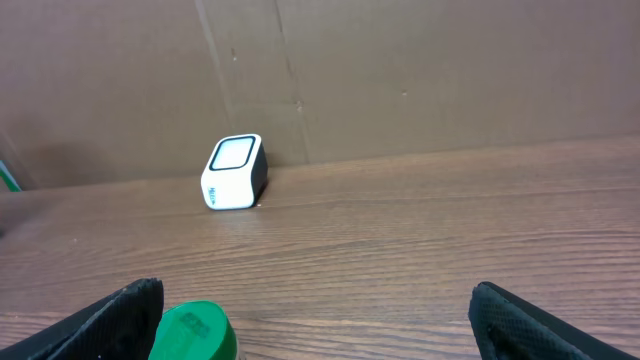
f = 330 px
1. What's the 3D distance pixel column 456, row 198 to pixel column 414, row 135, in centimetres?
~17.9cm
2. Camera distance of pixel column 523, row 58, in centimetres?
~50.6cm
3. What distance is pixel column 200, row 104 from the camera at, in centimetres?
~65.3cm
